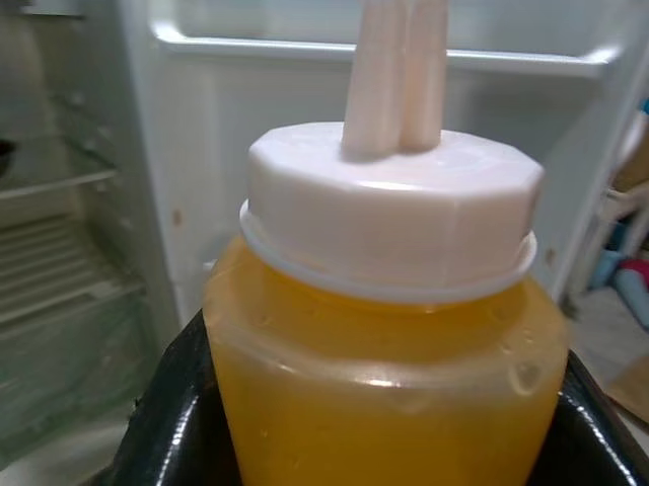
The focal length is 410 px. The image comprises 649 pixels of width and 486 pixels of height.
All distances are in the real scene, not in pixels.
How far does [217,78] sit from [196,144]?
6.6 cm

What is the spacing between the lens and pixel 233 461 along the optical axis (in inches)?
2.37

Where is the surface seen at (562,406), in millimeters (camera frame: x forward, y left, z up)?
(61, -35, -25)

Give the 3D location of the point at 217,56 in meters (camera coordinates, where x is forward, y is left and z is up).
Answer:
(0.325, 0.084, 0.145)

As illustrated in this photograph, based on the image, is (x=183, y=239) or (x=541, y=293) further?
(x=183, y=239)

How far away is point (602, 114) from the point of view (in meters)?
0.285

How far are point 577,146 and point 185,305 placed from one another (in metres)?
0.381

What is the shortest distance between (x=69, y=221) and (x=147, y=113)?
0.545 meters

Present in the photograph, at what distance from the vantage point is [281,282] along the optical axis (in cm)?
6.1

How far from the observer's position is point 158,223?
0.378 m

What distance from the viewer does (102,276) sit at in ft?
1.975

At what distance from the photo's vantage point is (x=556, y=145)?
322 millimetres

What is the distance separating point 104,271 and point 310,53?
1.576 feet

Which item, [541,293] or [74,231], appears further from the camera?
[74,231]

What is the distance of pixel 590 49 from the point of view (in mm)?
265

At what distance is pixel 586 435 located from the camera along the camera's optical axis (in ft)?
0.194

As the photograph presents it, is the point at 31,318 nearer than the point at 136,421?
No
